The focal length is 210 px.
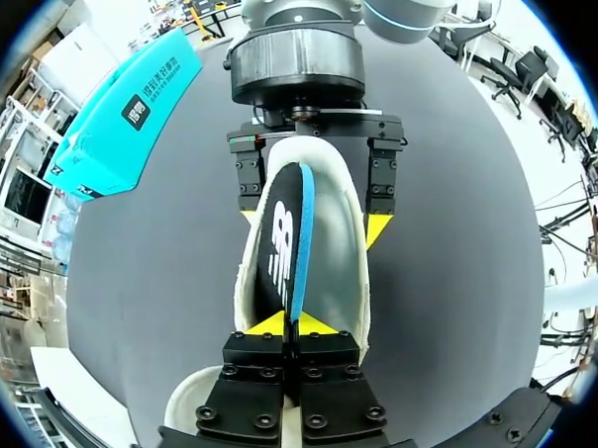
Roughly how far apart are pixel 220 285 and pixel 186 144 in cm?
23.8

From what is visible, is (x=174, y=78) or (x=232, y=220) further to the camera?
(x=174, y=78)

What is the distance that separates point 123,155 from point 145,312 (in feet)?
0.832

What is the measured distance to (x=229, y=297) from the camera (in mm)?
204

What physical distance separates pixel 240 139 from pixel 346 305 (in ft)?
0.476

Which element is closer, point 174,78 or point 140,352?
point 140,352

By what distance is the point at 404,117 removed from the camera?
0.826 feet

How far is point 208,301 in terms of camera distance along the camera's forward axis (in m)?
0.205

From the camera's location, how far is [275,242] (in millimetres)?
112

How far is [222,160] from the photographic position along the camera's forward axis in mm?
266

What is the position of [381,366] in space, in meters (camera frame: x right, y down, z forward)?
(0.083, 0.139, 0.159)

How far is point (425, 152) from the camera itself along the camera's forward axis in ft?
0.748

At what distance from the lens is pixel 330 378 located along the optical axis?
2.38 inches

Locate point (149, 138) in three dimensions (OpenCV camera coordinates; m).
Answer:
(-0.281, -0.166, 0.300)

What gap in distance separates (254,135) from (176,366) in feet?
0.902

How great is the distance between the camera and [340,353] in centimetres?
6.9

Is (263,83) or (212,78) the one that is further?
(212,78)
